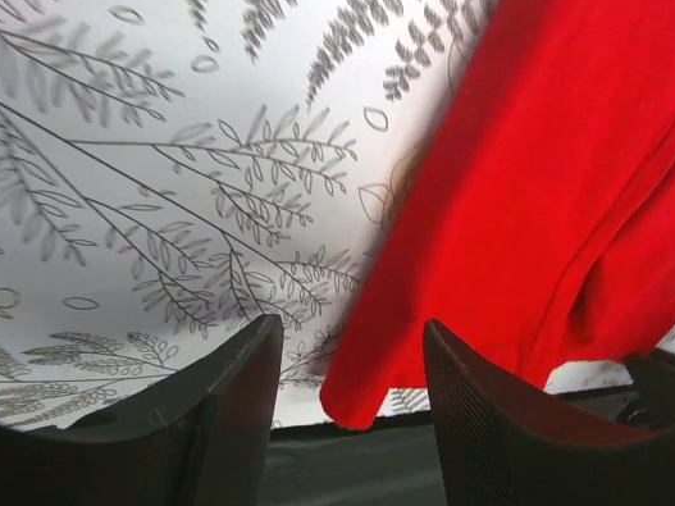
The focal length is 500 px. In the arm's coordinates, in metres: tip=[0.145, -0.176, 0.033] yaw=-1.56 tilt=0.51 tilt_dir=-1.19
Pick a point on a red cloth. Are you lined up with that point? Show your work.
Red cloth: at (594, 183)
Where the gripper would land: (321, 287)
Offset right in the picture ≈ 0.102 m
Offset up in the picture ≈ 0.018 m
Picture right, in the arm's axes = (cos(yaw), sin(yaw)) = (cos(-1.56), sin(-1.56)) = (0.011, -1.000)
Picture up, in the arm's axes = (-sin(yaw), cos(yaw)) = (1.000, 0.011)
Move = offset right × picture right + offset up × picture up = 0.102 × (0.011, -1.000) + 0.018 × (1.000, 0.011) = (0.019, -0.102) m
Target = tip + move = (0.145, -0.176) + (0.019, -0.102) = (0.164, -0.278) m
Distance to move = √(0.019² + (-0.102)²) = 0.104 m
Lined up (within 0.02 m)? 0.104 ≥ 0.02, so no
